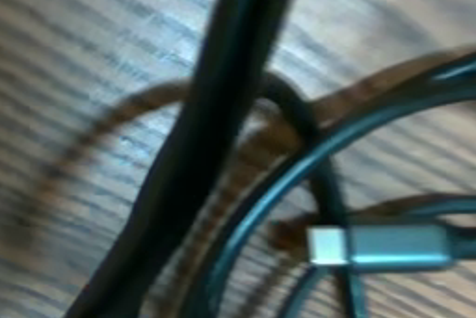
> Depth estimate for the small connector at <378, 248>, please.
4.8 inches.
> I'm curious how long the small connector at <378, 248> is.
1.1 inches.
